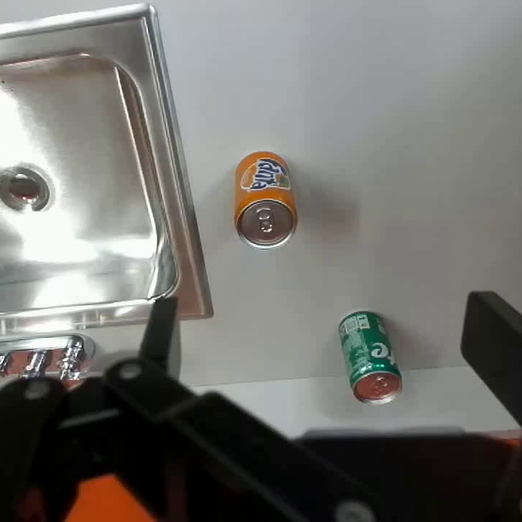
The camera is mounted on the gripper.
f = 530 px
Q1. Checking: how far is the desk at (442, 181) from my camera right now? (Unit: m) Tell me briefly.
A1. Approximately 0.558 meters.

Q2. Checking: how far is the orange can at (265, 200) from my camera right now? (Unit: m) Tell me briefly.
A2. Approximately 0.477 meters.

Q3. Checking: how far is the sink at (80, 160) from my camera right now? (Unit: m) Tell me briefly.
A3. Approximately 0.667 meters.

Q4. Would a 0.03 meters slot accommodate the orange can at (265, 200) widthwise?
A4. No.

